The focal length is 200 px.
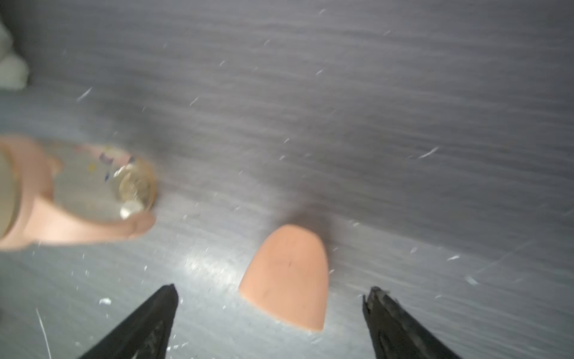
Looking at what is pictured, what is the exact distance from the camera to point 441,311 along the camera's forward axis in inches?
5.64

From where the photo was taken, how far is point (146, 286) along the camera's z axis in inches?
8.12

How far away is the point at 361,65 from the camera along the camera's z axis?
0.158 metres

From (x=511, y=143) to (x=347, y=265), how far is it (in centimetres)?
13.5

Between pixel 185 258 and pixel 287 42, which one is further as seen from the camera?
pixel 185 258

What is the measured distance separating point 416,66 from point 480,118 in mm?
55

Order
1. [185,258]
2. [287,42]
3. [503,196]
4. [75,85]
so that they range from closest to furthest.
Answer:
[503,196], [287,42], [185,258], [75,85]

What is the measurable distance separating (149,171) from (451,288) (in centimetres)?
27.2

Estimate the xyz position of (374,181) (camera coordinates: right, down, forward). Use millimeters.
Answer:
(75, 0, 155)

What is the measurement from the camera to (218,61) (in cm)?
18.8

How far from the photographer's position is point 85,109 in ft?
0.748

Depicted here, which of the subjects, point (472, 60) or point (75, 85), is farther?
point (75, 85)

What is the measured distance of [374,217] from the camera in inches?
6.08

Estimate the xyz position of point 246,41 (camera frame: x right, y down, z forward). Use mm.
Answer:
(-27, -118, 181)

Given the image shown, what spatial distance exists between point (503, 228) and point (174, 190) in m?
0.262

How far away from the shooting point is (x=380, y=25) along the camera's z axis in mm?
155

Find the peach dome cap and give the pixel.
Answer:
(290, 273)

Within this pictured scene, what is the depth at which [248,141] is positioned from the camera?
180 mm
